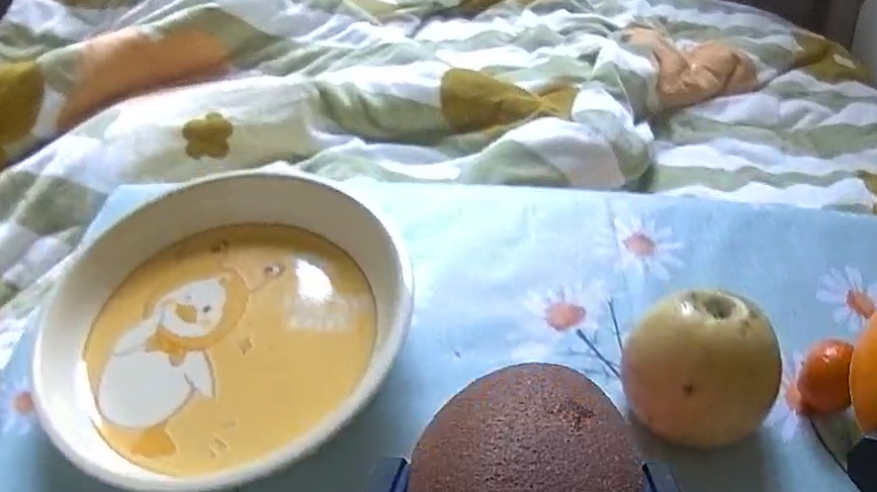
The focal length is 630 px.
Query: To tow the apple @ [701, 362] further from the centre of the photo, which side of it should the rope be tied to, left or right?
Result: right
Query: A hand reaching in from which edge of the photo is less likely to knock the apple @ [701, 362], left or right?
Result: left
